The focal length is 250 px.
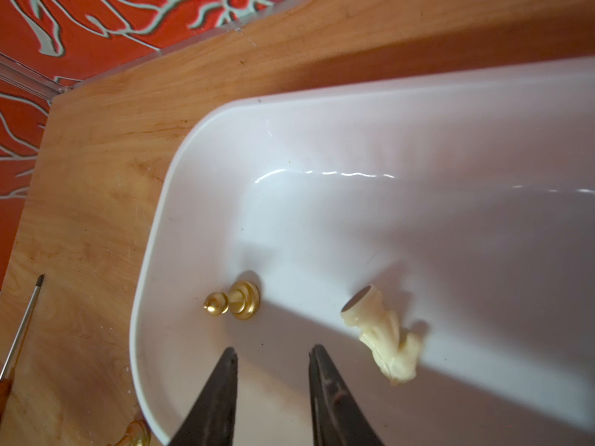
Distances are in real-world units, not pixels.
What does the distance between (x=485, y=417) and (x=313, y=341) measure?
0.273 ft

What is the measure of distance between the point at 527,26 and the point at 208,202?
201mm

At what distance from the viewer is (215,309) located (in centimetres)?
15.1

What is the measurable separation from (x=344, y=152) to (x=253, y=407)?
16.7 cm

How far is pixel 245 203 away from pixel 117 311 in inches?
7.73

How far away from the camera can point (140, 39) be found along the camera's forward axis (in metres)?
0.33

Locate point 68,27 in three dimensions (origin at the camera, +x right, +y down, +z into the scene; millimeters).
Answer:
(-330, -262, 323)

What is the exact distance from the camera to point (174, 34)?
30.8cm

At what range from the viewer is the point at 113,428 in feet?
0.75

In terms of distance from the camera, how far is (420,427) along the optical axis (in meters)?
0.13

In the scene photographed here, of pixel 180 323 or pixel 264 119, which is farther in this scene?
pixel 180 323

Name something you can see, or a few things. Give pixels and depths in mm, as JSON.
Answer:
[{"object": "gold pawn", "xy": [232, 305], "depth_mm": 167}, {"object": "white storage box", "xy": [157, 216], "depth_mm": 145}, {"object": "cream knight", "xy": [383, 335], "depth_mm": 128}]

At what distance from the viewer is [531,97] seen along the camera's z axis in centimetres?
8.5

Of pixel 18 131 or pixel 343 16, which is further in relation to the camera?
pixel 18 131

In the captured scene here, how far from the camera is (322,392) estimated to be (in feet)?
0.25

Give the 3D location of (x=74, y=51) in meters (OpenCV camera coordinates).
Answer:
(-0.367, -0.262, 0.370)

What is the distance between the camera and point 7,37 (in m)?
0.36

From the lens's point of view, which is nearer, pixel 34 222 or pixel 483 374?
pixel 483 374
